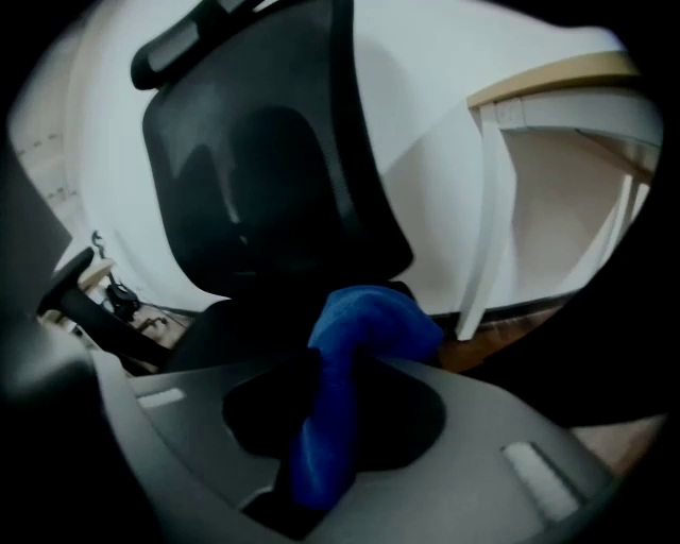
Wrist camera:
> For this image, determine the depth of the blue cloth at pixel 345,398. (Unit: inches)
3.3 inches.
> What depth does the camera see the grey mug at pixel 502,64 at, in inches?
I can't answer that: there isn't a grey mug in the photo.
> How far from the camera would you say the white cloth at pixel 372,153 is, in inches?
I can't tell, because I don't see any white cloth.
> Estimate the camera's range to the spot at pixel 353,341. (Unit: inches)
Approximately 3.8 inches.
